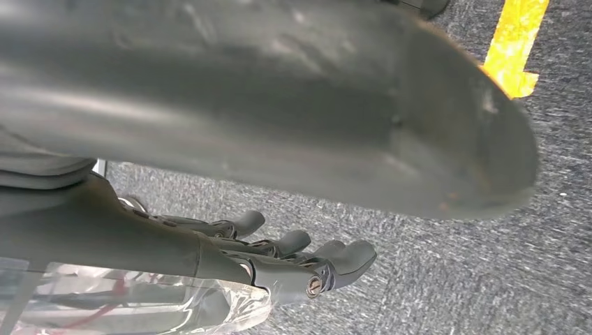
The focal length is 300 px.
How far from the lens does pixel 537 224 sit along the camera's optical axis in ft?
1.964

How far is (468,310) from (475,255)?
0.429ft

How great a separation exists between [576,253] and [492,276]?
150 millimetres

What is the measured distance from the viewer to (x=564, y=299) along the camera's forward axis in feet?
1.912

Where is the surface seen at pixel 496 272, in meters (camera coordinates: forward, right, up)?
(0.640, 0.432, -0.217)

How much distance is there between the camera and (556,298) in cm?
58.9

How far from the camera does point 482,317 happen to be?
0.659m

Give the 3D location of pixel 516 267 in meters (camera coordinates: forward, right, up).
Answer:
(0.620, 0.463, -0.201)

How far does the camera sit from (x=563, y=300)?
0.584 m

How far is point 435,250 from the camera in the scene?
701 mm

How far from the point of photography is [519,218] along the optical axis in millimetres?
614

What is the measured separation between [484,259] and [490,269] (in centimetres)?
2.3

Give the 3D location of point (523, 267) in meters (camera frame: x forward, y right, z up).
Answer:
(0.614, 0.472, -0.198)

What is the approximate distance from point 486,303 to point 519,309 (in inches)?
2.23

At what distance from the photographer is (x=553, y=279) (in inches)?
23.22

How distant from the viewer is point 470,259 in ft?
2.179
